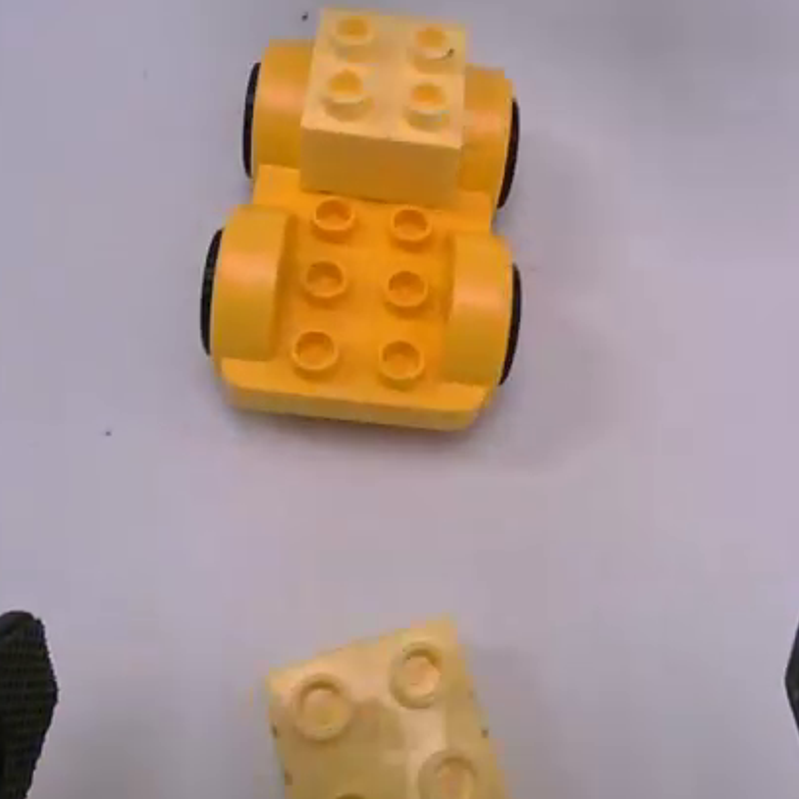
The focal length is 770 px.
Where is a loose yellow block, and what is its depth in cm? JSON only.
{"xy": [387, 737], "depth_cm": 11.7}
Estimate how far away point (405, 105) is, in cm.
15.1
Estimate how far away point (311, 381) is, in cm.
14.3
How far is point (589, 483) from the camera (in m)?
0.162
